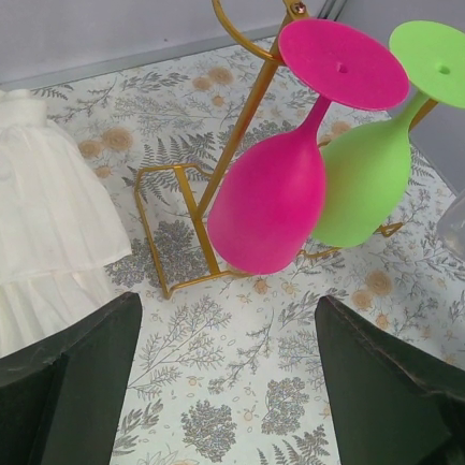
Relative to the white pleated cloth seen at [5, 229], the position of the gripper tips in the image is lower.
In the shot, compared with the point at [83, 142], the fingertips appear lower.
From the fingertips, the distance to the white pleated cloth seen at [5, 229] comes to 35.8 cm.
